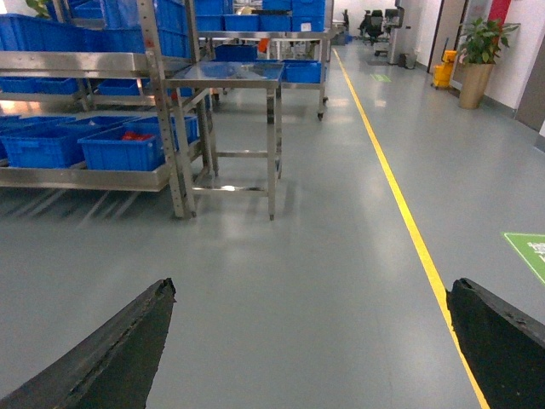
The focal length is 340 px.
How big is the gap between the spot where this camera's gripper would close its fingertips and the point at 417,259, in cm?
174.1

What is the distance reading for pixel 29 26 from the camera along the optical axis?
1510 mm

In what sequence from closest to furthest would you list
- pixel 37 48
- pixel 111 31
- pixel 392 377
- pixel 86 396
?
pixel 86 396
pixel 392 377
pixel 37 48
pixel 111 31

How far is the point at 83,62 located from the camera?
144.1 cm

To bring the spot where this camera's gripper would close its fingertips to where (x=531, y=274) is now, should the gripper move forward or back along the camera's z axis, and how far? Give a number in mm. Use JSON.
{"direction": "forward", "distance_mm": 1495}

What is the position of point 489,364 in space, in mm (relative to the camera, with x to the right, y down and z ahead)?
(53, 38, 84)

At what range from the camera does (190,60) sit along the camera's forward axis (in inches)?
84.01

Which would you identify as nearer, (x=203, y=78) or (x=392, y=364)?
(x=392, y=364)

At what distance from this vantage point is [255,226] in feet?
6.376

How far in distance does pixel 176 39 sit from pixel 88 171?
926 mm

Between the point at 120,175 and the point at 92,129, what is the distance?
58.3 cm

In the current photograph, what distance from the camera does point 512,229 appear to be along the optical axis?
193.4cm

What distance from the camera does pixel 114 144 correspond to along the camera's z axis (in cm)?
168.0

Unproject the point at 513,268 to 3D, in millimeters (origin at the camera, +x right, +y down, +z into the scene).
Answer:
(1133, 273, 1632)

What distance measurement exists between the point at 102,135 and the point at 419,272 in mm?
1801

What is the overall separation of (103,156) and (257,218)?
0.876 m

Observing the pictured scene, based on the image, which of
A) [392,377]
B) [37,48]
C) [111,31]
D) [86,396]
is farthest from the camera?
[111,31]

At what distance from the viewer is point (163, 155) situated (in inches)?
74.65

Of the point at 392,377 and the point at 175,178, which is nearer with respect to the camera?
the point at 392,377

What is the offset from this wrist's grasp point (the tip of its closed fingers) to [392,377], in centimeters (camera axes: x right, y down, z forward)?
(38.1, 53.4, 104.5)

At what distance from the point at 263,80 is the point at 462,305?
1.633m

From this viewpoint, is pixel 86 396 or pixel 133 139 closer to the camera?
pixel 86 396

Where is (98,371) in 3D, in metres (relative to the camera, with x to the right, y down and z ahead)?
(-0.034, 0.030, 0.064)

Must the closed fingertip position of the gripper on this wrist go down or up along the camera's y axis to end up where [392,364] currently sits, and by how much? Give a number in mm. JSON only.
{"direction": "down", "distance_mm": 509}

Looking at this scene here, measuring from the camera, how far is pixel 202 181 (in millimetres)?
2459

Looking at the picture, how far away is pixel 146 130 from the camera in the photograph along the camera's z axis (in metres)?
2.110

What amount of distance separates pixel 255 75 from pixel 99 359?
1.795 m
